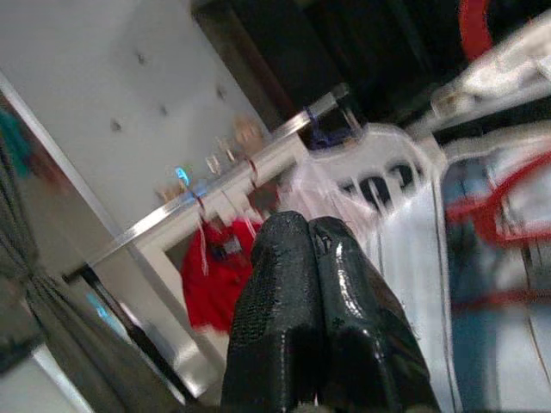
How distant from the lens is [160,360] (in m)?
0.773

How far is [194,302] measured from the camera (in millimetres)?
872

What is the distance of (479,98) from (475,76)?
0.087 meters

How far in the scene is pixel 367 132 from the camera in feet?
2.584

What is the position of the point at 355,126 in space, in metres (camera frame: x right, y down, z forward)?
(0.189, -0.195, 0.835)

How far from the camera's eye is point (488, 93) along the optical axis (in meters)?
0.742

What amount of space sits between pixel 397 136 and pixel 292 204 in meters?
0.276

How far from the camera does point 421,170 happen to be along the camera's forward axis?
0.769 meters

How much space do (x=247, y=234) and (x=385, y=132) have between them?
1.242ft

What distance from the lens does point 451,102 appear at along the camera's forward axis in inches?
30.82

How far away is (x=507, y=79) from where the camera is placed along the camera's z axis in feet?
2.454

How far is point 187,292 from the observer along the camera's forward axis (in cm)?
87.2

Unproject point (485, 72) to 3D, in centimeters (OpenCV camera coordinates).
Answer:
(49.0, -31.8, 80.8)

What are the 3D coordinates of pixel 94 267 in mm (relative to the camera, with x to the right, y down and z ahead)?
(-403, 130, 766)

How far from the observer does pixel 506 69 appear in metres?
0.771
